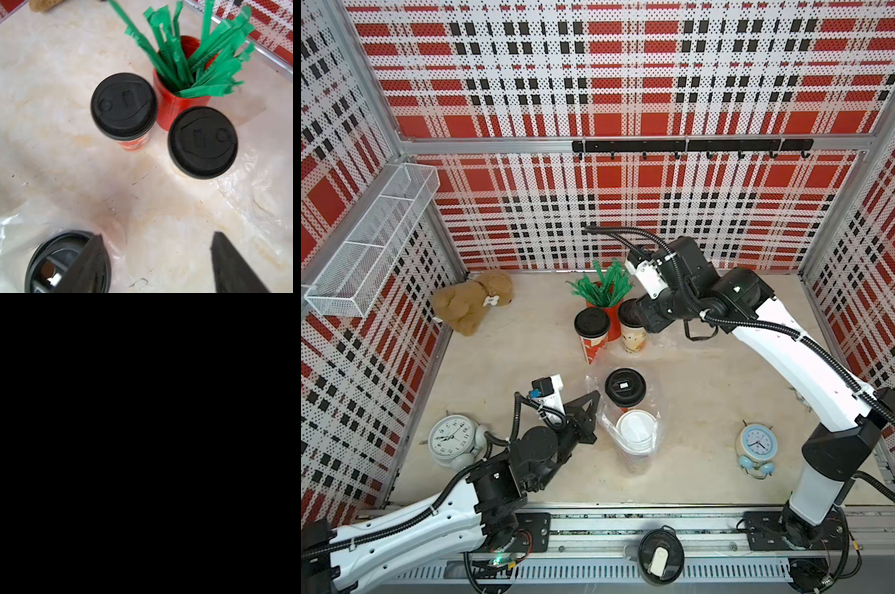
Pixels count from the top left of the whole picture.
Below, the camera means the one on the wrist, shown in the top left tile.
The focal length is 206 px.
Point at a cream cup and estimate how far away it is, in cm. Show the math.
Pixel: (202, 142)
Edge pixels: (167, 142), (238, 142)
Span in the image = 238 − 167 = 71 px
True span ≈ 8.6 cm
Distance from the camera = focal length × true span / span in the image = 206 × 8.6 / 71 = 25.0 cm
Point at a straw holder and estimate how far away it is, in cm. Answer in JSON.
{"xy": [178, 103], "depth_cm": 30.5}
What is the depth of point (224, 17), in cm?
55.2
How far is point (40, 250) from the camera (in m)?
0.21
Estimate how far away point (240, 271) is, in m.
0.07
